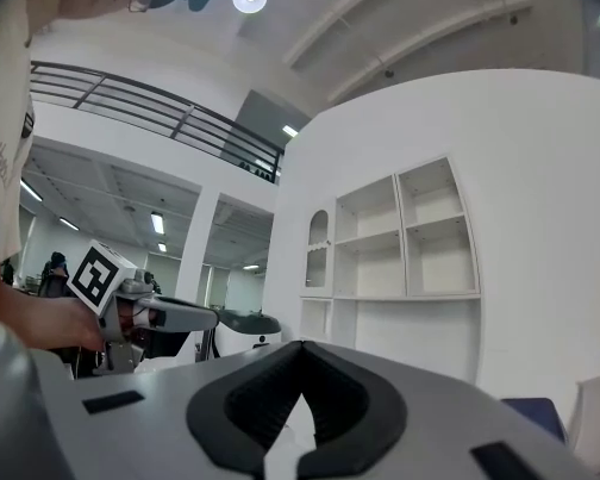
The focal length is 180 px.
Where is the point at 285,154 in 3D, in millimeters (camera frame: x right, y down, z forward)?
(-253, -1448, 2911)

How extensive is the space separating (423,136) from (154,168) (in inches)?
98.51

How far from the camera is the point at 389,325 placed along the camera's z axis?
88.1 cm

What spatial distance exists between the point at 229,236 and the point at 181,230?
4.301 feet

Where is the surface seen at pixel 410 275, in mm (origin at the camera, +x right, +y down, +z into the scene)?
(473, 148, 687)

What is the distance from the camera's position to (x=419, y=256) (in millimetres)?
826

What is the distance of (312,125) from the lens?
2.43 m

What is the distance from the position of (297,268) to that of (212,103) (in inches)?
116.81

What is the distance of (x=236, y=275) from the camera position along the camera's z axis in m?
6.40

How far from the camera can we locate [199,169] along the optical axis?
195.3 cm

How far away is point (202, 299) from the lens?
19.996 ft

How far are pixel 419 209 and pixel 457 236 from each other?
0.28m

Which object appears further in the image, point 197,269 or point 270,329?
point 197,269

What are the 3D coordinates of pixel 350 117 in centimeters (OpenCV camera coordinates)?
(54.0, -135.1, 174.6)

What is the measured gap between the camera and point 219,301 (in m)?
6.26

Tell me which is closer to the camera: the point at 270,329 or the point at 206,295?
the point at 270,329

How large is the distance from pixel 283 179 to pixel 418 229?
219.4cm

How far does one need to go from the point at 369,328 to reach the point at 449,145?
4.041 ft

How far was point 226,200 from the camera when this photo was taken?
7.465 feet

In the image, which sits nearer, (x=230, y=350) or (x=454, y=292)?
(x=454, y=292)

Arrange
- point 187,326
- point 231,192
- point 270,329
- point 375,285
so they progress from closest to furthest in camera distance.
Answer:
point 187,326 < point 375,285 < point 270,329 < point 231,192

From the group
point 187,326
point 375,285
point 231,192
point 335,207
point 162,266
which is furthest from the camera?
point 162,266

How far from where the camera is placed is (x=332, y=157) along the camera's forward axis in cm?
177.5
